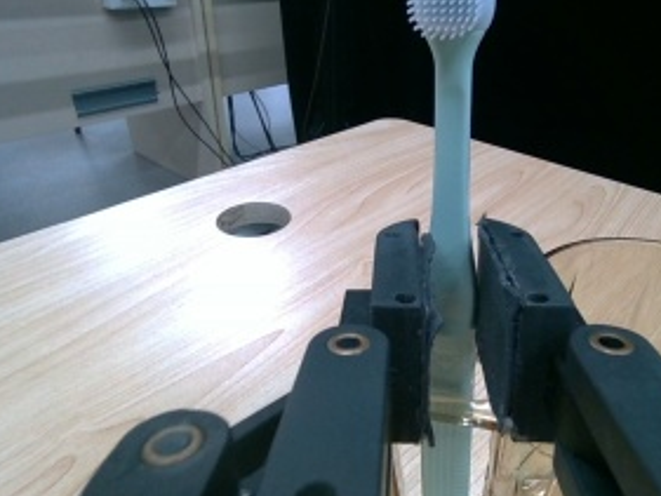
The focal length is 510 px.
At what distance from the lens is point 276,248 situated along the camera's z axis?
323 millimetres

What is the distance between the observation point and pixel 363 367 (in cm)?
6.6

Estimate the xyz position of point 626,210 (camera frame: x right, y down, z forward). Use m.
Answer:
(0.223, -0.028, 0.358)

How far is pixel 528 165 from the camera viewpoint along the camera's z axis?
42.8 cm

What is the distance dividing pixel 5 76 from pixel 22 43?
0.079 metres

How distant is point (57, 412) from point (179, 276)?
0.097m

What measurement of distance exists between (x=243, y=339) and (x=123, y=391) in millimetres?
54

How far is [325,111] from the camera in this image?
4.488 ft

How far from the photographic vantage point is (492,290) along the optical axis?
88 mm

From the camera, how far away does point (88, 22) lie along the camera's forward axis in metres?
1.233

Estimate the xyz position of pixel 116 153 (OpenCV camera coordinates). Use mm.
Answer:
(-758, -339, 1936)

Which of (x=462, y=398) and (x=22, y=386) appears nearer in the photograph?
(x=462, y=398)

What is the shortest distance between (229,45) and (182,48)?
145 mm

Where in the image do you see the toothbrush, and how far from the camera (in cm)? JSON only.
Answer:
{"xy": [452, 165], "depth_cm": 10.1}

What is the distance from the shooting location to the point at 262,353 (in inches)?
9.63

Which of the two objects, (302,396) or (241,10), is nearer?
(302,396)

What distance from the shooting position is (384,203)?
371 millimetres

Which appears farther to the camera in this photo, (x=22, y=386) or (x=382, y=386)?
(x=22, y=386)
